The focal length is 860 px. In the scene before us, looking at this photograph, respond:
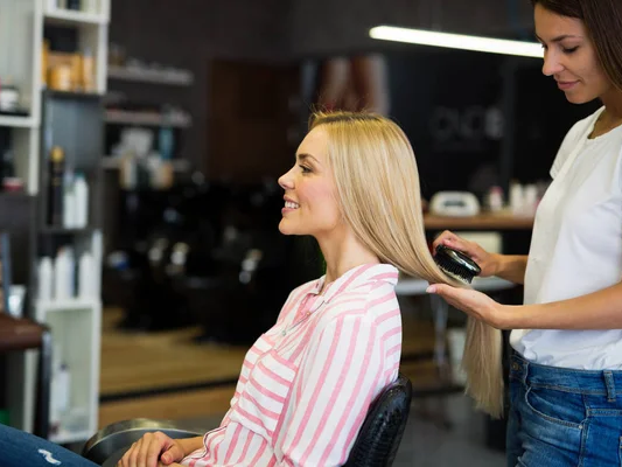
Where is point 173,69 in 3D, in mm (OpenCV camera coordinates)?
(-1310, -1560, 8167)

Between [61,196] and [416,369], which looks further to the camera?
[416,369]

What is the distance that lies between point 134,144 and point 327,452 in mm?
6751

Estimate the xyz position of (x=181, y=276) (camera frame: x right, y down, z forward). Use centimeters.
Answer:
(-95, 31, 633)

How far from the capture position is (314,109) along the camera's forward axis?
65.9 inches

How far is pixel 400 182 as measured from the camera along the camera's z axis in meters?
1.40

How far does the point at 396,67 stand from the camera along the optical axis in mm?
7811

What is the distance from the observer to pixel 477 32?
22.6 ft

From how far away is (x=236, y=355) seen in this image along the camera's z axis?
224 inches

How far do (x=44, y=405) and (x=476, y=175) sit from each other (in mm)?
5222

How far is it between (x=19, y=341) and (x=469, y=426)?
7.55 ft

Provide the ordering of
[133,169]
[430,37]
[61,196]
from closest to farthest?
1. [61,196]
2. [430,37]
3. [133,169]

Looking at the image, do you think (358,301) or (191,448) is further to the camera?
(191,448)

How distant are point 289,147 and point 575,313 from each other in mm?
7791

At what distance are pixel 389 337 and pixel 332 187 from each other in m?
0.27

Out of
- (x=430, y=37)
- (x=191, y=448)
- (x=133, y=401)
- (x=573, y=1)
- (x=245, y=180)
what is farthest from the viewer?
(x=245, y=180)

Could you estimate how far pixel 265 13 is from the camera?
8774mm

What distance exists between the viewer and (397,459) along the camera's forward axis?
355cm

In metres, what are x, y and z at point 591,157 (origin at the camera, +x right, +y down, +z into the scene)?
(0.46, -0.13, 1.41)

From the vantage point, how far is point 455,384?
4.87 meters

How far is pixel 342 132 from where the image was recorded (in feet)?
4.70

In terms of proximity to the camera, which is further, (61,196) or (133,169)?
(133,169)

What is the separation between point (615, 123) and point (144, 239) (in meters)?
6.05
